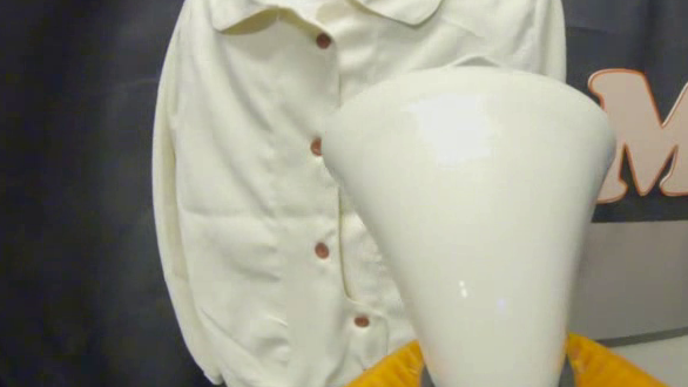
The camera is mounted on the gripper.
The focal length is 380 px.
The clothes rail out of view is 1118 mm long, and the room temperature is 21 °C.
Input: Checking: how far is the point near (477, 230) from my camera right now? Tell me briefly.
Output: Somewhere near 10 centimetres.
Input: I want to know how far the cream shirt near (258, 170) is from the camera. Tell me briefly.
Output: That's 34 centimetres.
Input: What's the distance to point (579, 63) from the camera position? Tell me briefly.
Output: The camera is 56 centimetres from point (579, 63).
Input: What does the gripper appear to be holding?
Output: a glossy white flared object
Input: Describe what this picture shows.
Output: A glossy white object that widens toward the top is in front of a cream buttoned garment, with a dark backdrop behind and orange gripper parts at the bottom edge.
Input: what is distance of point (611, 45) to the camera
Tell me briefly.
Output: Close to 52 centimetres.
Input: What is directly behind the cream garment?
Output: a dark backdrop
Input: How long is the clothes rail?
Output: 1118 mm
